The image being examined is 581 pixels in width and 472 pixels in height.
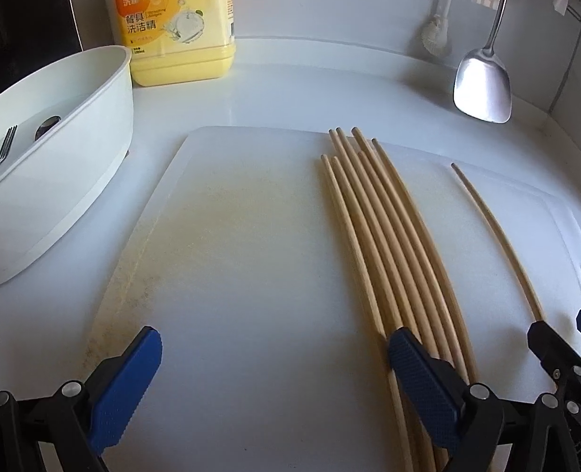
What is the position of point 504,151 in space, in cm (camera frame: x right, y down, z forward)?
(25.6, -10.4, 26.5)

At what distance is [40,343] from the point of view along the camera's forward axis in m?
0.112

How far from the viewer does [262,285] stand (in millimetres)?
136

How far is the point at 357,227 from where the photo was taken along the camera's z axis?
157 mm

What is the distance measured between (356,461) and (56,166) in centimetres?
20.8

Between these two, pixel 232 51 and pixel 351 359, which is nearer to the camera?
pixel 351 359

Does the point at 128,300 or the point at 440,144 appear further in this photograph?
the point at 440,144

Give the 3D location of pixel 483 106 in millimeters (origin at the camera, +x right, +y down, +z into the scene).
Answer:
(250, -169, 285)

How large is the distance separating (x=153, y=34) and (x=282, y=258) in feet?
0.983

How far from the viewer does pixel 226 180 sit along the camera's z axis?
180 mm

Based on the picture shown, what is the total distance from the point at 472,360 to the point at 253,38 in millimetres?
411

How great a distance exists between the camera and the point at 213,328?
12.2cm

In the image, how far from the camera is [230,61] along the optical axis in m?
0.299

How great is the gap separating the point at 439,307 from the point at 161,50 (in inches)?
14.12

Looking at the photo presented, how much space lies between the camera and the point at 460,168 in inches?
8.24

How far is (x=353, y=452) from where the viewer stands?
91 mm

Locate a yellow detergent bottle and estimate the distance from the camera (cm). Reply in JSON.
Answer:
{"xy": [177, 14], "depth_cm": 22.9}

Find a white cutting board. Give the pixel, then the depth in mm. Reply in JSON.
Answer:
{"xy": [228, 311], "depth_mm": 127}

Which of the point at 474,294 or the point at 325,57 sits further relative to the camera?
the point at 325,57

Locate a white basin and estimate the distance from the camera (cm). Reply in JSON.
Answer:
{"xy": [40, 198], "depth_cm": 11.8}
